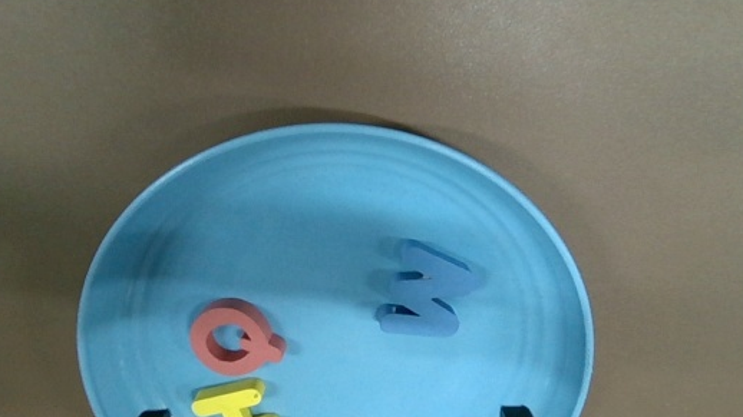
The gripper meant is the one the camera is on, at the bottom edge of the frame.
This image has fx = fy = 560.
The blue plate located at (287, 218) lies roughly 8 cm from the fingertips.
